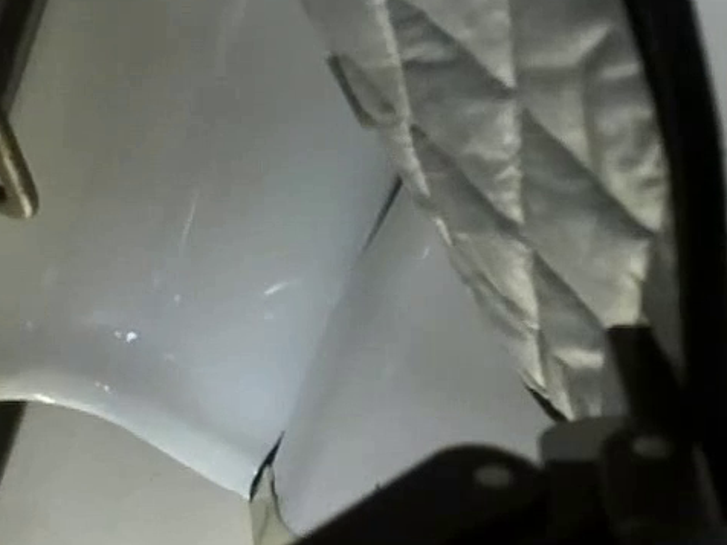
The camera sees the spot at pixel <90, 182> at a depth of 412 millimeters.
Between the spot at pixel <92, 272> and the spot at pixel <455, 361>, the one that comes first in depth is the spot at pixel <455, 361>.
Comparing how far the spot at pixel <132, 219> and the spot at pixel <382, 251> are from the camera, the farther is the spot at pixel <132, 219>.
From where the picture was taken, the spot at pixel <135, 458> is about 467 millimeters away.
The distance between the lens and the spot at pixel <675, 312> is 144 millimeters.
